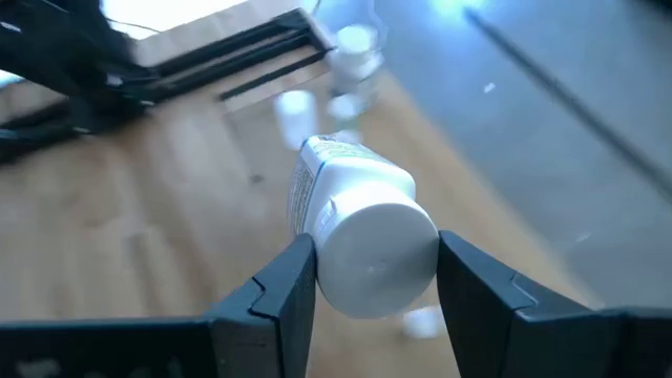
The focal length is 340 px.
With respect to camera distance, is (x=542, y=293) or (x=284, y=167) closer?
(x=542, y=293)

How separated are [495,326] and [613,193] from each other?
71.46 inches

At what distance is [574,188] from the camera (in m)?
1.483

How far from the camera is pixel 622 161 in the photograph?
1.544 meters

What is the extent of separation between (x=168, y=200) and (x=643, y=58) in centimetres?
243.2

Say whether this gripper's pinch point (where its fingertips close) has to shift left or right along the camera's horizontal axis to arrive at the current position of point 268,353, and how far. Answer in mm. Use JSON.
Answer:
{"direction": "left", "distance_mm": 22}

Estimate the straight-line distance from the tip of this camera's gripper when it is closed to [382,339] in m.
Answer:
0.359

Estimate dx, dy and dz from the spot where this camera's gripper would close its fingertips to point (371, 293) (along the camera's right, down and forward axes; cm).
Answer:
(-0.2, 1.2, -0.9)

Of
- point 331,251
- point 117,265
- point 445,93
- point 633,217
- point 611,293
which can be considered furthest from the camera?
point 445,93

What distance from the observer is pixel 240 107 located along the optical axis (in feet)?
1.939

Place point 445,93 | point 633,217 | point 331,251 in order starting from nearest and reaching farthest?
point 331,251 → point 633,217 → point 445,93

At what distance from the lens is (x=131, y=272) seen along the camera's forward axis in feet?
1.506

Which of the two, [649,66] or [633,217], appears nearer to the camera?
[633,217]

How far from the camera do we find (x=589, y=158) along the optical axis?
1.556 metres

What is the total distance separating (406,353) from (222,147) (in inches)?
16.13

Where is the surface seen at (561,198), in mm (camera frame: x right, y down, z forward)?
(941, 42, 1459)

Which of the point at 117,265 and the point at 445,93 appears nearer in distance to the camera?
the point at 117,265

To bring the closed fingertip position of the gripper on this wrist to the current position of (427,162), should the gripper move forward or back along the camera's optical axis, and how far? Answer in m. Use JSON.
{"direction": "forward", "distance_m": 0.256}

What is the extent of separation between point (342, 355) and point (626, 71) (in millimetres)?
2212

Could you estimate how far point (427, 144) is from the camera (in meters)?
0.376

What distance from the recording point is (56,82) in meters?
0.474

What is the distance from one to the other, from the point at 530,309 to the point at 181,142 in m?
0.590

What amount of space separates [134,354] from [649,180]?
2012 millimetres

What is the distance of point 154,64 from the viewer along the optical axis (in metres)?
0.630

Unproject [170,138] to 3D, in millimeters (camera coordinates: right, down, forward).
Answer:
(-287, -85, 562)

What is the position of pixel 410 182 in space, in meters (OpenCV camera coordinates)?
(0.023, -0.002, 0.116)

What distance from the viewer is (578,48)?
1.888m
